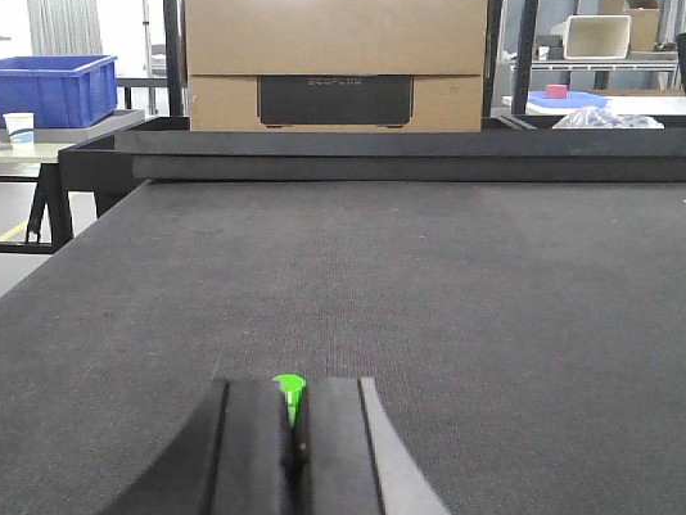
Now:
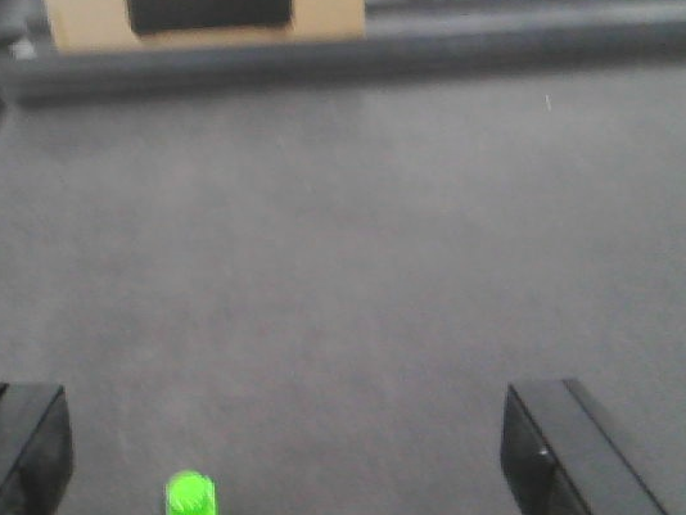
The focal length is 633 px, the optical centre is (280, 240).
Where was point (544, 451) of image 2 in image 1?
on the gripper
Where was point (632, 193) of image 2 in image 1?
out of view
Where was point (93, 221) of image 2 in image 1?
[201, 247]
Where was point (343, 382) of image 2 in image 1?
[468, 369]
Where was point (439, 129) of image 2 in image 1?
[566, 210]
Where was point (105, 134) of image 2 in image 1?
[222, 200]
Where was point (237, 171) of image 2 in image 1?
[348, 225]
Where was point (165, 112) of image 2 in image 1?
[280, 191]
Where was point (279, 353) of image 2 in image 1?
[391, 343]
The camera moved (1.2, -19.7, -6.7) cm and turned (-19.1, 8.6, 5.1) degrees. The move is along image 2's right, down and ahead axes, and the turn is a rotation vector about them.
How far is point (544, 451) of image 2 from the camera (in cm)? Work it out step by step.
In image 1: it moves with the camera, so can't triangulate
Depth by eye ≈ 9.9 cm
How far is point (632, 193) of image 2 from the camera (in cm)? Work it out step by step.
In image 1: out of view, so can't triangulate
Depth by eye ≈ 76.1 cm
